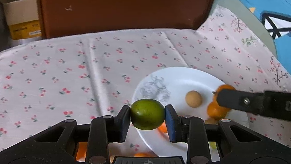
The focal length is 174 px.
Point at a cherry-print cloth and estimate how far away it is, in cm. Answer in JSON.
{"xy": [60, 74], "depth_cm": 28.4}
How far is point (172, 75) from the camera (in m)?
0.320
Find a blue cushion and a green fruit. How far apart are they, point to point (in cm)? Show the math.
Blue cushion: pixel (284, 18), depth ≈ 27.1 cm
Green fruit: pixel (147, 114), depth ≈ 14.4 cm
Gap across the image ≈ 31.6 cm
Depth gap = 27.1 - 14.4 = 12.7 cm
Distance = √(gap across the image² + depth gap²) = √(31.6² + 12.7²) = 34.1 cm
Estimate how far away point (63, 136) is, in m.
0.075
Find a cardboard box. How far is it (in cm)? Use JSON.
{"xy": [22, 18], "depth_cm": 39.0}
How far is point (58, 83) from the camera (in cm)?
26.9
